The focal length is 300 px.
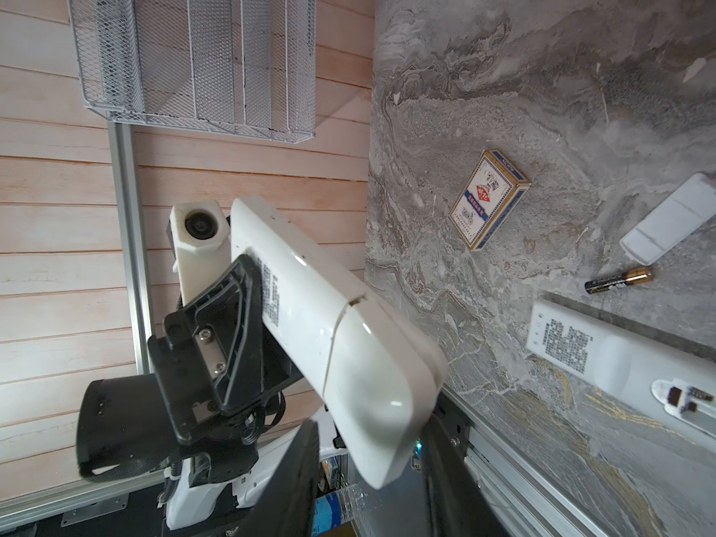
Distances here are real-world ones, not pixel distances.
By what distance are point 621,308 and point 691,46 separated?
0.169m

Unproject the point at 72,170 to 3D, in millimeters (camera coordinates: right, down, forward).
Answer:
(-463, -150, 498)

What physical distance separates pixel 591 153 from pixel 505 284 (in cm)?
14.1

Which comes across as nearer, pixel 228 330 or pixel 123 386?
pixel 228 330

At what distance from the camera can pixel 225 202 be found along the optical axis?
0.597 metres

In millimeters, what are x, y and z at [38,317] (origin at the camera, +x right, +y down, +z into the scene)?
(-541, 78, 525)

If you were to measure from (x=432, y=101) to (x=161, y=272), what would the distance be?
0.552 meters

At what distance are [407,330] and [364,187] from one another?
2.084ft

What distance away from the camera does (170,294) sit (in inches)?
23.36

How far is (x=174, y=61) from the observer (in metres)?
0.489

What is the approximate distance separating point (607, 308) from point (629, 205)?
0.078 m

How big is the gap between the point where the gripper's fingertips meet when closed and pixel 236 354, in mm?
89

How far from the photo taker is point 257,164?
60.4 centimetres

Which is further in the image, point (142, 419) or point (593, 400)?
point (593, 400)

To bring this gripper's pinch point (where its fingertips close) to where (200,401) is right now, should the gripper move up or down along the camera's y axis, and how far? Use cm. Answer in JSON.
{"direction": "down", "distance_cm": 2.2}

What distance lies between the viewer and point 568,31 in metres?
0.251

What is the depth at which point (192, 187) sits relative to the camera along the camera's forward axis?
1.868 ft

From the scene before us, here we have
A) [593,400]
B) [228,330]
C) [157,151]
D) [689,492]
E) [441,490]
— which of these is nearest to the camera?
[441,490]

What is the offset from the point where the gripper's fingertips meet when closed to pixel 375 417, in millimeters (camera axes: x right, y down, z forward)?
(4, -3, 4)

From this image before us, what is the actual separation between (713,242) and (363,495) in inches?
31.20

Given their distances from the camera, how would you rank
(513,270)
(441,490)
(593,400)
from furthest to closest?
(513,270) > (593,400) > (441,490)

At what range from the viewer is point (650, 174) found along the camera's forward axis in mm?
208

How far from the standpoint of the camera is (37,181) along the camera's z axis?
1.598 feet

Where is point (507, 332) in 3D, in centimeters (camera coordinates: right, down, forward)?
(16.7, 6.7, 33.0)

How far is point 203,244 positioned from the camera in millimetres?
214

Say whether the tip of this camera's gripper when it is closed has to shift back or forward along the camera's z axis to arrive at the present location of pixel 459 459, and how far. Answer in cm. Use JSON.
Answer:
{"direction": "back", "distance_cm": 2.1}

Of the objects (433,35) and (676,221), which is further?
(433,35)
